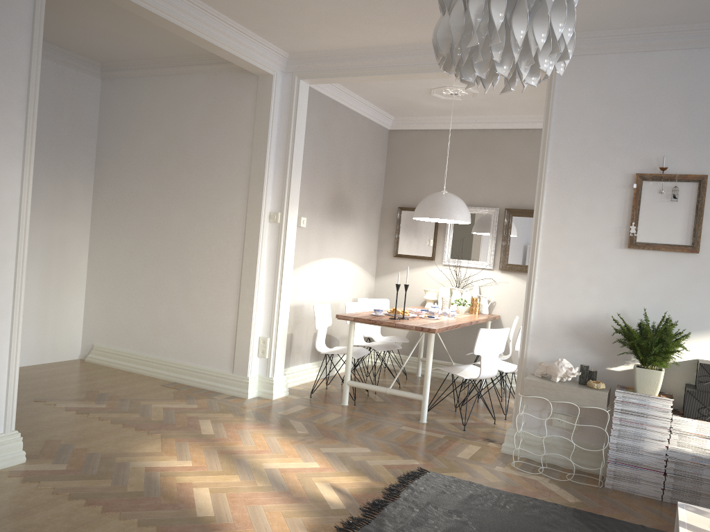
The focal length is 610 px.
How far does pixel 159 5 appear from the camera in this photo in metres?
3.78

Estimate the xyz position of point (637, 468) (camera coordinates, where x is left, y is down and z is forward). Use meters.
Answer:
(-1.65, 1.13, 3.60)

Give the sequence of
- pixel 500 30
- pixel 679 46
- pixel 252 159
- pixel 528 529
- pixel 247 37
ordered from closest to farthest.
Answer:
pixel 500 30, pixel 528 529, pixel 679 46, pixel 247 37, pixel 252 159

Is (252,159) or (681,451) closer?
(681,451)

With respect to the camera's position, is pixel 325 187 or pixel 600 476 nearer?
pixel 600 476

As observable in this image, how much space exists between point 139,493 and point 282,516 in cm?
72

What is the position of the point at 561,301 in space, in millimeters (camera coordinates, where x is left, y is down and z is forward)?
(-1359, 171, 4036)

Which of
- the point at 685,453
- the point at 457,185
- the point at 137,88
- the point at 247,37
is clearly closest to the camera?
the point at 685,453

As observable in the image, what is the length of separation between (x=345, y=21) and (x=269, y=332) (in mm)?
2458

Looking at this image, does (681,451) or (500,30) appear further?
(681,451)

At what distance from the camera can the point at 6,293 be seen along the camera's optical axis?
310 cm

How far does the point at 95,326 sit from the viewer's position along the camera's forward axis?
582 centimetres

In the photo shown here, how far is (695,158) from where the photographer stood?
369 centimetres

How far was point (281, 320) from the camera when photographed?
508cm

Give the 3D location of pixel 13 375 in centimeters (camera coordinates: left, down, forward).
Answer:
(176, 51, 316)

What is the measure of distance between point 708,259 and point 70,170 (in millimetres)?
5160

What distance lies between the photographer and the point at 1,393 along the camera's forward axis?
3134 millimetres

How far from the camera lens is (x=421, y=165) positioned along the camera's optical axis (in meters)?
6.75

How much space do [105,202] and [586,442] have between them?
15.1 ft

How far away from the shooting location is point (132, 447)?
11.9ft

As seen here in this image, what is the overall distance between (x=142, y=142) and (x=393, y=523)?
4141mm

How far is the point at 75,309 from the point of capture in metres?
5.80

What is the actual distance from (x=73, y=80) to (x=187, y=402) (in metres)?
3.13
